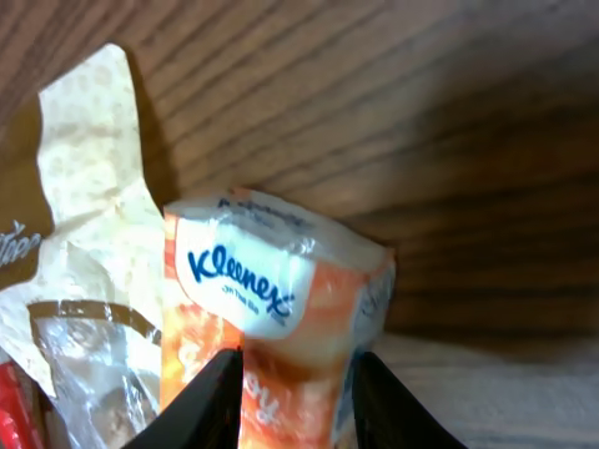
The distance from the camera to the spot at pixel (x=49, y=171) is 13.0 cm.
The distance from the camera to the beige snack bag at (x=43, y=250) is 12.9 cm.
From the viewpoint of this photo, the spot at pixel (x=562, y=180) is 7.9 cm away.
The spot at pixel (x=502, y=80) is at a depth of 7.9 cm.
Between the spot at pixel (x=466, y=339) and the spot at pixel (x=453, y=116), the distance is 5.2 cm.
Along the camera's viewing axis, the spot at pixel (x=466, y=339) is 9.6 cm out.
